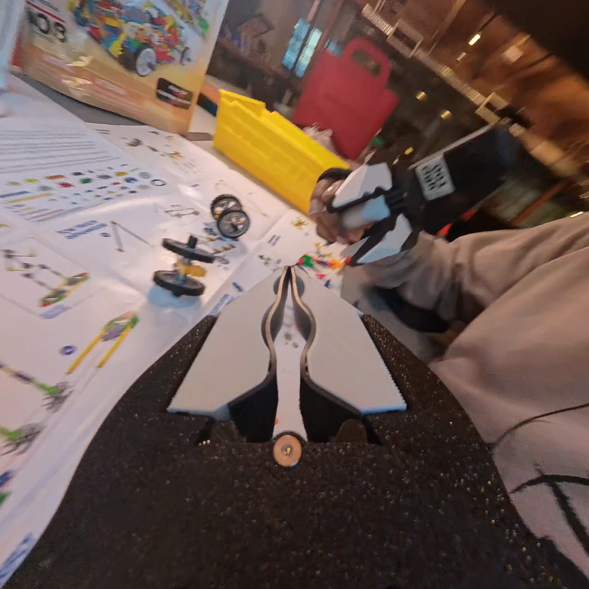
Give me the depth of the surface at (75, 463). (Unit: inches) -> Around 5 inches.
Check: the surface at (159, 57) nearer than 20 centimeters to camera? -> nope
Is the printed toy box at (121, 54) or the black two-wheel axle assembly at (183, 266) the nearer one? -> The black two-wheel axle assembly, I think.
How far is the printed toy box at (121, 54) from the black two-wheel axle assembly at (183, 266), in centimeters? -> 40 centimeters or so.
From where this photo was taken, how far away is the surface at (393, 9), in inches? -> About 171 inches from the camera.
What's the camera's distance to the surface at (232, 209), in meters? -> The depth is 0.31 meters.
